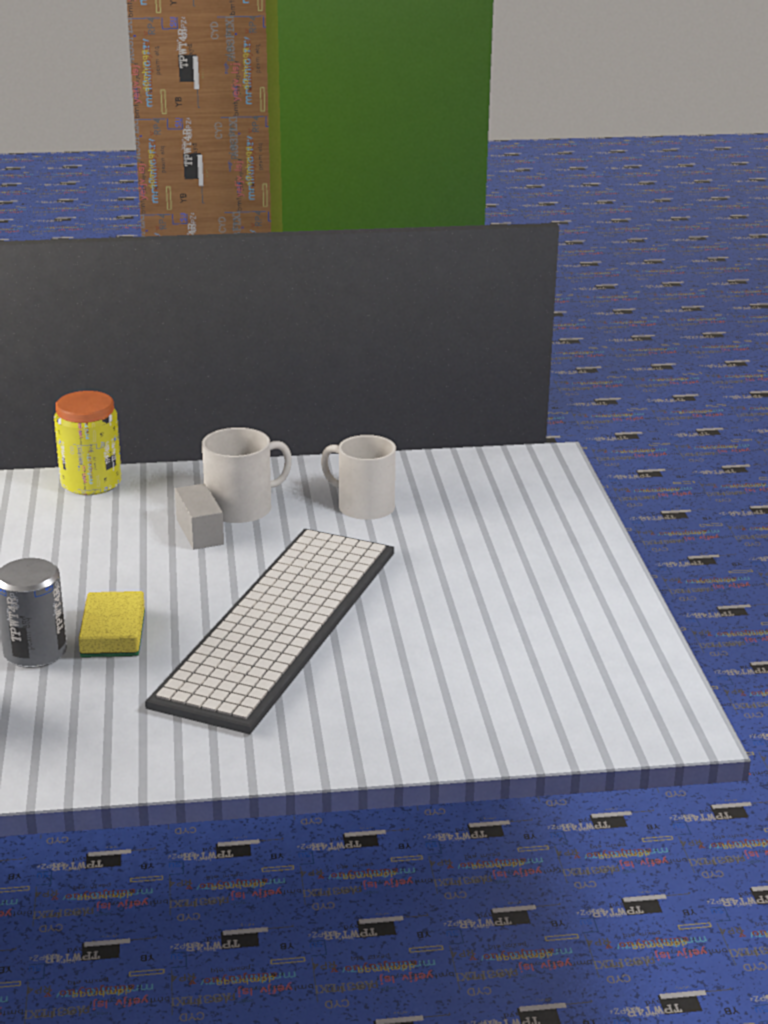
* **the jar @ x=87, y=443 or the sponge @ x=112, y=624 farther away:** The jar
* **the surface at x=288, y=675 or the mug @ x=364, y=476 farther away:** The mug @ x=364, y=476
* **the surface at x=318, y=618 or the surface at x=77, y=953 farther away:** The surface at x=77, y=953
* **the surface at x=197, y=451 or the block @ x=199, y=516 farther away:** The surface at x=197, y=451
* **the surface at x=336, y=563 or the surface at x=441, y=243 farther away:** The surface at x=441, y=243
* **the surface at x=96, y=633 z-depth:** 1.92 m
* **the block @ x=199, y=516–the jar @ x=87, y=443 distance:** 0.22 m
